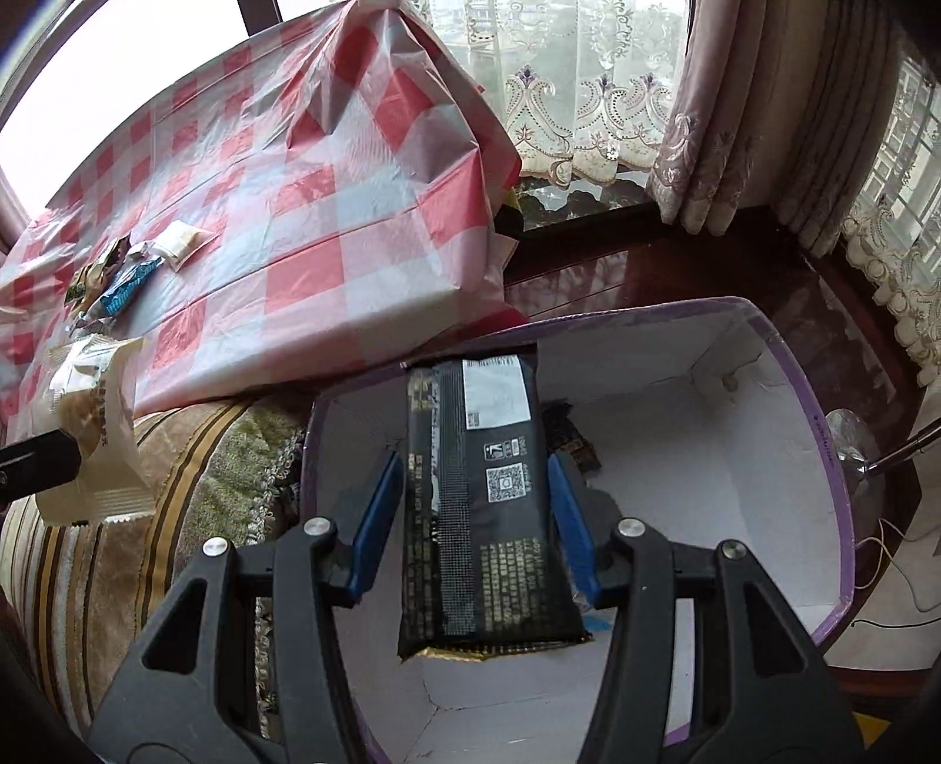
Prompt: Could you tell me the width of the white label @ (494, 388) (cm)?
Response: About 2.1 cm.

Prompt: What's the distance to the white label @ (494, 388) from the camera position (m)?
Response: About 0.125 m.

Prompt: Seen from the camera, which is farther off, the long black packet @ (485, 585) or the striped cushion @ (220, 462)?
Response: The striped cushion.

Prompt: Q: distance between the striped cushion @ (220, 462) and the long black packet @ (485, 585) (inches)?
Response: About 5.4 in.

